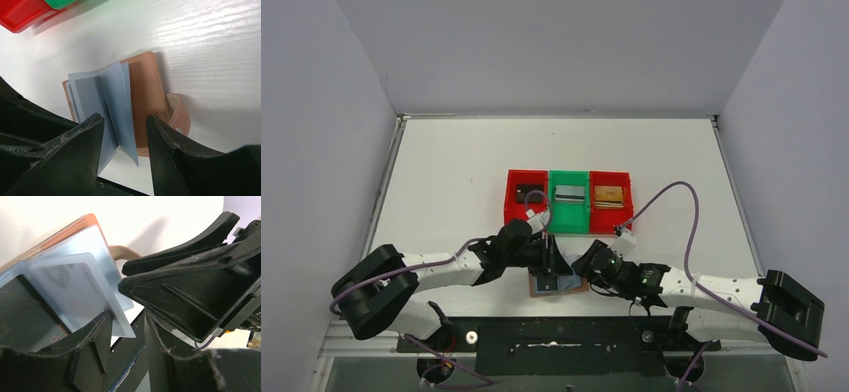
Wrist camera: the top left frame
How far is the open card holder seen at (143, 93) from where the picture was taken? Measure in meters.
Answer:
0.17 meters
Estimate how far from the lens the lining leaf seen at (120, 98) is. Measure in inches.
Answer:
7 inches
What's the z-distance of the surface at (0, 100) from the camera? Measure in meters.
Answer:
0.15 meters
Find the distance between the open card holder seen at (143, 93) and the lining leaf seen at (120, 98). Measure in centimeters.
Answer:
2 centimeters
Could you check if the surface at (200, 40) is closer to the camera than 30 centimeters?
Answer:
yes
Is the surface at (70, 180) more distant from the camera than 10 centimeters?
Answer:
no
